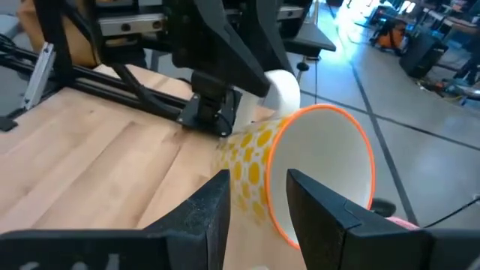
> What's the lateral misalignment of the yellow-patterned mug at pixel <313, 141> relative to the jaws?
4.4 cm to the right
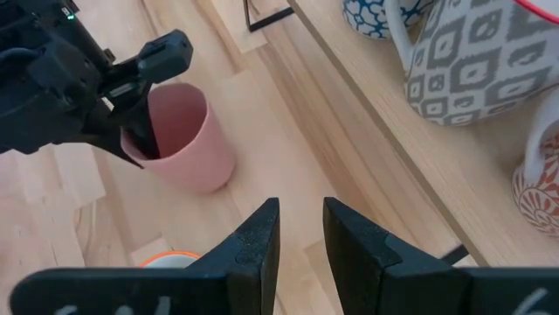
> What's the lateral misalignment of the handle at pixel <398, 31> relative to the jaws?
6.9 cm to the right
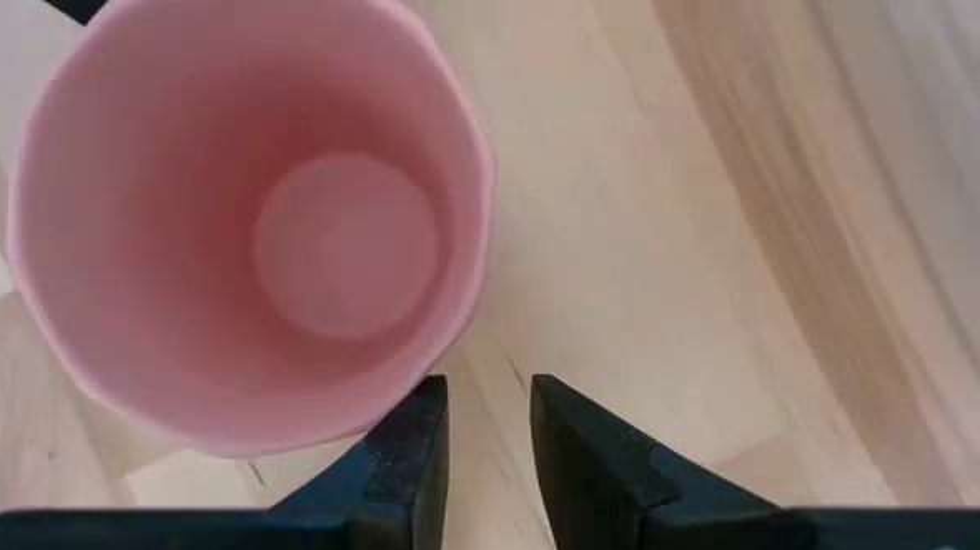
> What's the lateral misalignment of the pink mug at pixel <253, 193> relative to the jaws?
7.2 cm to the left
